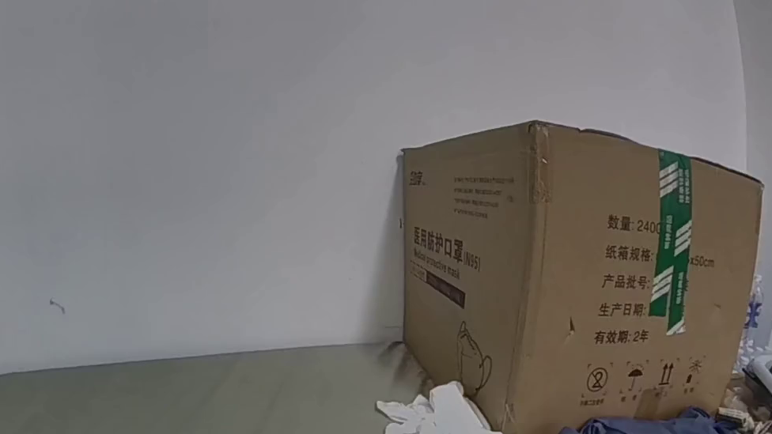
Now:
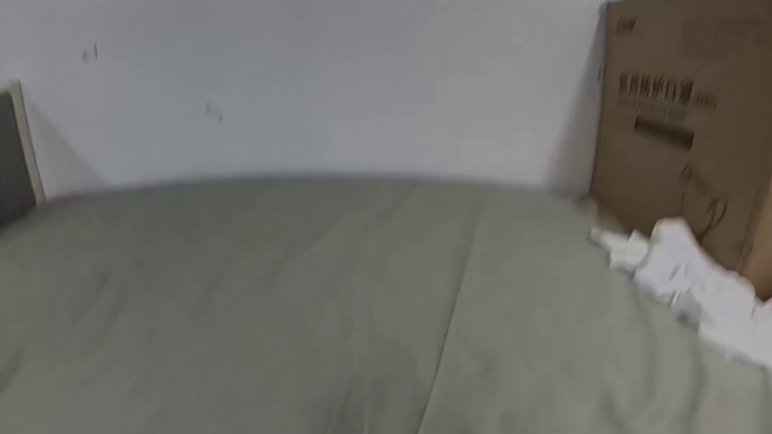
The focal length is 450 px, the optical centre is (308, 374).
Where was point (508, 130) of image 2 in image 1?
[318, 294]
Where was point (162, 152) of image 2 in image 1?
[18, 342]
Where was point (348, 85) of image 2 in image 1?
[169, 274]
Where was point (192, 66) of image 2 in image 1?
[35, 262]
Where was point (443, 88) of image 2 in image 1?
[254, 266]
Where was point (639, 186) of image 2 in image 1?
[434, 337]
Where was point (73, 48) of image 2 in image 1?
out of view
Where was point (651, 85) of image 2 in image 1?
[435, 241]
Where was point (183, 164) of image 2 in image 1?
[36, 352]
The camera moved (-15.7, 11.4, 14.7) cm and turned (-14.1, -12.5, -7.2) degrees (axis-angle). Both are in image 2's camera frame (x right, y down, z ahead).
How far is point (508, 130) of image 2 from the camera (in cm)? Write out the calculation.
Same point in image 1: (318, 294)
Lens distortion: too large to triangulate
Depth ≈ 87.8 cm
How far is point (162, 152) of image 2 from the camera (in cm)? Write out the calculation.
Same point in image 1: (18, 342)
Lens distortion: too large to triangulate
Depth ≈ 104.7 cm
